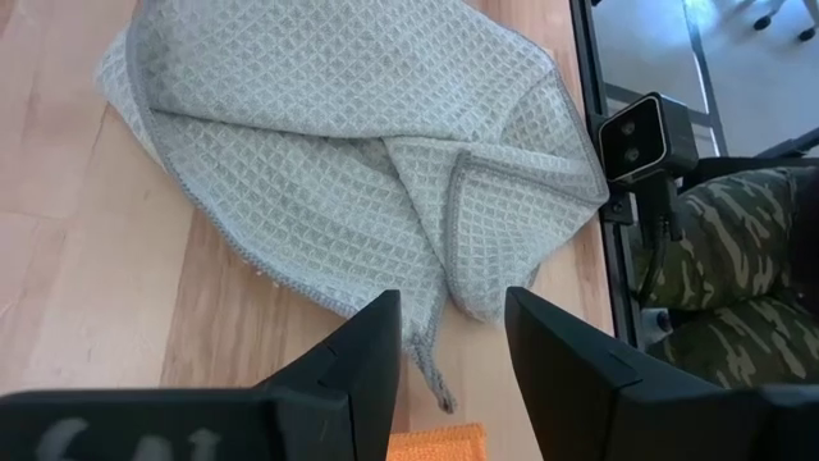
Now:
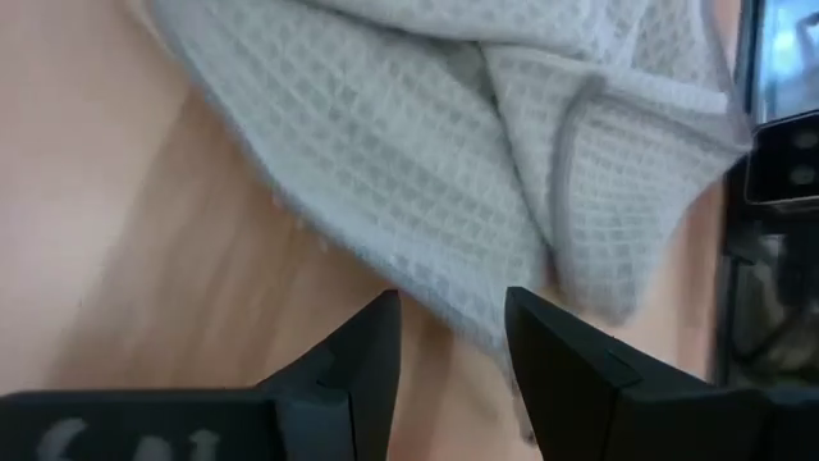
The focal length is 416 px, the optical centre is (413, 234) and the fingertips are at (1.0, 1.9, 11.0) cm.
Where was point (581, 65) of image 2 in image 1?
[450, 144]
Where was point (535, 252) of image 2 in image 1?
[439, 276]
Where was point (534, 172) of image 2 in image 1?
[428, 219]
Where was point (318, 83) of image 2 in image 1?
[272, 182]
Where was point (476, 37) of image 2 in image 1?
[376, 135]
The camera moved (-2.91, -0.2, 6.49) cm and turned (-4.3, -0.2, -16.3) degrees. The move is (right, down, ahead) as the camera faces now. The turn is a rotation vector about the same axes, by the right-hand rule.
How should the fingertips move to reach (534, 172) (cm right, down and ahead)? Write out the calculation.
Match in image 1: (428, 219)
Lens distortion: small
With the camera's turn undone = (428, 219) rotated by (4.3, 0.2, 16.3) degrees = (438, 193)
Shift in x = 438 - 534 = -96 px
Pixels from centre = 438 - 413 = 25 px
Depth = (focal length × move right - pixels from centre × move ahead) / shift = (416 × (-2.91) - 25 × 6.49) / (-96) = (-1210.56 - 162.25) / (-96) = -1372.81 / (-96) = 14.3 cm
Right of the camera = (x - centre x) × depth / focal length = (534 - 413) × 14.3 / 416 = 4.2 cm
Down from the camera = (y - centre y) × depth / focal length = (172 - 234) × 14.3 / 416 = -2.1 cm
From the fingertips = (right, down, depth) - fingertips = (4.2, -2.1, 14.3) - (1.0, 1.9, 11.0) = (3.2, -4.0, 3.3) cm
Between the fingers? no
